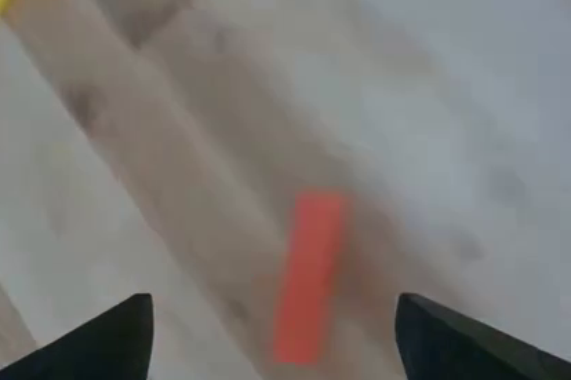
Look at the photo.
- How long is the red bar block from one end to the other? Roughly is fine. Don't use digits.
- Six centimetres
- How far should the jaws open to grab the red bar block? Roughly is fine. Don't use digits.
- Two centimetres
